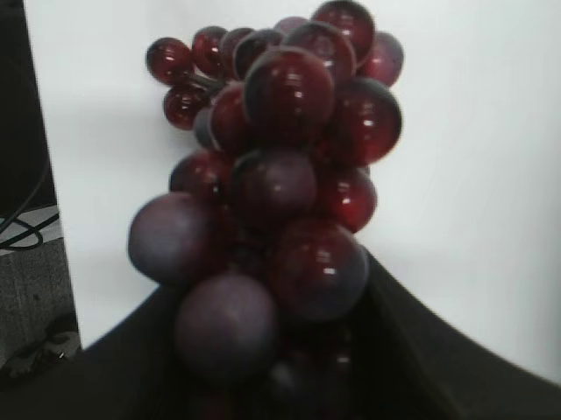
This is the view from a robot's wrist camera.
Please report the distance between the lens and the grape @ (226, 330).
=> 7.4 centimetres
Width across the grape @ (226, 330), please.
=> 1.9 centimetres
